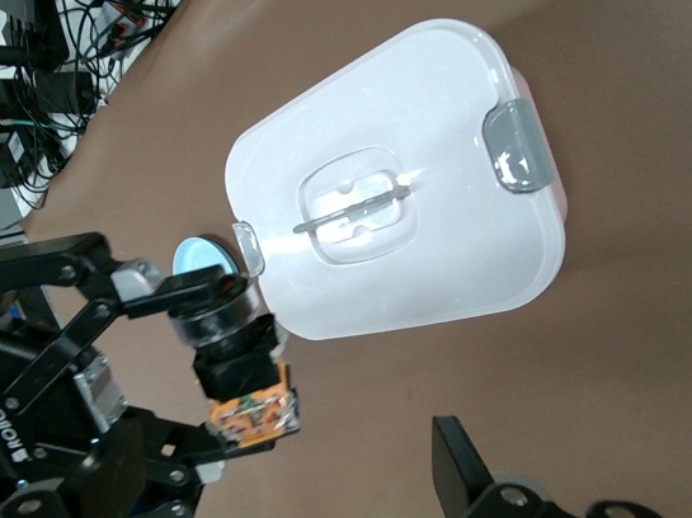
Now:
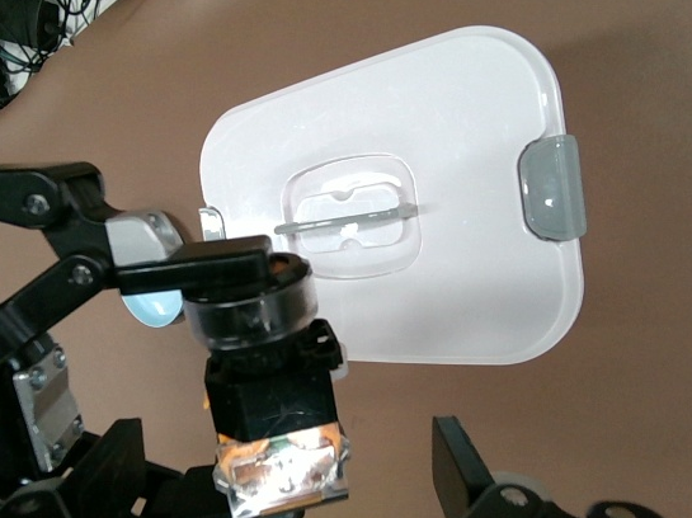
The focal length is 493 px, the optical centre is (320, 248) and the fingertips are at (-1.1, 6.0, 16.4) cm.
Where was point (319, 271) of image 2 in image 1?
[339, 258]
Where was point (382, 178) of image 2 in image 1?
[376, 167]
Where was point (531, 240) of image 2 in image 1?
[507, 196]
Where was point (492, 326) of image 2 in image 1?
[489, 279]
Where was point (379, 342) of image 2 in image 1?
[398, 311]
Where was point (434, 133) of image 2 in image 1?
[409, 120]
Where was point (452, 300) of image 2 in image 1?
[452, 262]
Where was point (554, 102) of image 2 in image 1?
[502, 73]
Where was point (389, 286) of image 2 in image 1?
[397, 260]
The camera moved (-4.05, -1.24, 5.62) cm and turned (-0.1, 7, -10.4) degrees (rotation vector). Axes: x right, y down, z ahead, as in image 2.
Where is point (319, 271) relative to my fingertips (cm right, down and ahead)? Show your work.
Same point in image 1: (339, 258)
Lens distortion: small
Without the rotation = (339, 258) rotated by (0.1, -7, 10.4) degrees = (277, 255)
Shift in x = 277 − 319 = -42 px
Pixels from centre = 277 − 320 = -43 px
Depth = (focal length × move right − pixels from centre × move ahead) / shift = (493 × (-4.05) − (-43) × 5.62) / (-42) = (-1996.65 − (-241.66)) / (-42) = -1754.99 / (-42) = 41.8 cm
Right of the camera = (x − centre x) × depth / focal length = (319 − 320) × 41.8 / 493 = -0.1 cm
Down from the camera = (y − centre y) × depth / focal length = (271 − 248) × 41.8 / 493 = 2.0 cm
From the fingertips = (right, down, depth) − fingertips = (-0.1, 2.0, 41.8) − (-1.1, 6.0, 16.4) = (1.0, -4.0, 25.4) cm
Between the fingers? no
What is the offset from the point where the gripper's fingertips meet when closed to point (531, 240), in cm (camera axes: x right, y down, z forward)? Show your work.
Same point in image 1: (507, 196)
Lens distortion: small
Without the rotation = (507, 196) rotated by (0.1, -7, 10.4) degrees = (447, 225)
Shift in x = 447 − 531 = -84 px
Pixels from centre = 447 − 320 = 127 px
Depth = (focal length × move right − pixels from centre × move ahead) / shift = (493 × (-4.05) − 127 × 5.62) / (-84) = (-1996.65 − 713.74) / (-84) = -2710.39 / (-84) = 32.3 cm
Right of the camera = (x − centre x) × depth / focal length = (531 − 320) × 32.3 / 493 = 13.8 cm
Down from the camera = (y − centre y) × depth / focal length = (240 − 248) × 32.3 / 493 = -0.5 cm
From the fingertips = (right, down, depth) − fingertips = (13.8, -0.5, 32.3) − (-1.1, 6.0, 16.4) = (14.9, -6.5, 15.9) cm
Between the fingers? no
